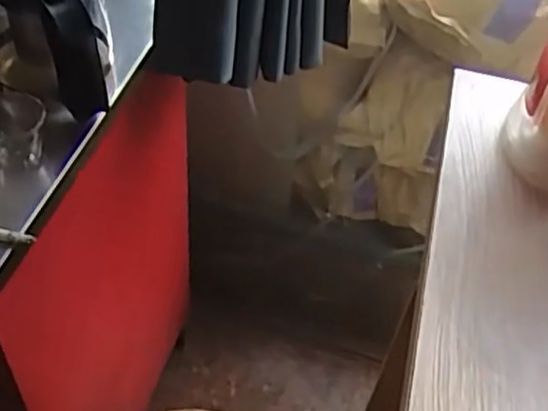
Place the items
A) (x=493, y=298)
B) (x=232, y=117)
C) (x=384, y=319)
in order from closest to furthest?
(x=493, y=298), (x=232, y=117), (x=384, y=319)

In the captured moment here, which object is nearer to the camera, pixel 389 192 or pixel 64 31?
pixel 64 31

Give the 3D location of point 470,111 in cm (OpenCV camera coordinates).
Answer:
(15.4, -7.4, 57.3)

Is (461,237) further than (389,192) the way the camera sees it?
No

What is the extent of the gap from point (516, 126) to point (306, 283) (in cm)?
78.3

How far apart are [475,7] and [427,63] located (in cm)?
20.3

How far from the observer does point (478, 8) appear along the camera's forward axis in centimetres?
105.1

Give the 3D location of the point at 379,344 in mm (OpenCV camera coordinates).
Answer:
(183, 243, 1267)

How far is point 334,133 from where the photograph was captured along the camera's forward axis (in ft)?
4.145

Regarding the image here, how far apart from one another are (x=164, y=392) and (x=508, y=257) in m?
0.852

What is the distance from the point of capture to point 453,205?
1.659ft

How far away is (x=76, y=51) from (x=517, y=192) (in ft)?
1.119

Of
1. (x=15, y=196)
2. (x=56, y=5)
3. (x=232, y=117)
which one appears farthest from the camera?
(x=232, y=117)

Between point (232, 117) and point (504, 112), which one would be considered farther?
point (232, 117)

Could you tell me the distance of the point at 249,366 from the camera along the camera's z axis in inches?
47.93

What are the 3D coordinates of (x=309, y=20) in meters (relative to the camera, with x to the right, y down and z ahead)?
(0.035, -0.180, 0.708)

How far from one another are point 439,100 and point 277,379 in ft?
1.880

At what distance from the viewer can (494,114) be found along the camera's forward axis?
1.860 feet

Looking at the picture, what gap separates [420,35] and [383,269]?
15.86 inches

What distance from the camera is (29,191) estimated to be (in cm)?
58.2

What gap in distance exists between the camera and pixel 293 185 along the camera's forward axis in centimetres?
137.0

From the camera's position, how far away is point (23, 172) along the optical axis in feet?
1.890

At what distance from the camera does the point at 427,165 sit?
4.023 feet
